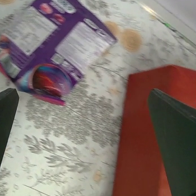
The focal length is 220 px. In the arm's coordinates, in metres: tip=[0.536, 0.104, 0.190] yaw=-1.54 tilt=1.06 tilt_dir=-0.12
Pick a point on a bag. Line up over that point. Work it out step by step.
Bag: pixel (187, 120)
Spot straight below the gripper: (53, 98)
Gap right in the image ≈ 0.032 m
Gap up in the image ≈ -0.014 m
Image right, in the arm's axes = (cos(yaw), sin(yaw)) = (cos(-1.54), sin(-1.54)) = (0.031, -1.000)
Image up, in the arm's axes = (-sin(yaw), cos(yaw)) = (1.000, 0.031)
Move = gap right * image right + gap up * image up = 0.032 * (0.031, -1.000) + (-0.014) * (1.000, 0.031) = (-0.013, -0.032) m
Target = tip + move = (0.536, 0.104) + (-0.013, -0.032) = (0.523, 0.072) m
Length of the move = sqrt((-0.013)^2 + (-0.032)^2) = 0.035 m
Lined up already (within 0.02 m)? 0.035 >= 0.02, so no
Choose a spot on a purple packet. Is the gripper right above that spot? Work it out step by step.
Purple packet: pixel (52, 44)
Spot straight below the gripper: (53, 98)
Gap right in the image ≈ -0.004 m
Gap up in the image ≈ 0.073 m
Image right, in the arm's axes = (cos(yaw), sin(yaw)) = (cos(-1.54), sin(-1.54)) = (0.031, -1.000)
Image up, in the arm's axes = (-sin(yaw), cos(yaw)) = (1.000, 0.031)
Move = gap right * image right + gap up * image up = -0.004 * (0.031, -1.000) + 0.073 * (1.000, 0.031) = (0.073, 0.006) m
Target = tip + move = (0.536, 0.104) + (0.073, 0.006) = (0.609, 0.110) m
Length of the move = sqrt(0.073^2 + 0.006^2) = 0.073 m
Lined up (within 0.02 m)? 0.073 >= 0.02, so no
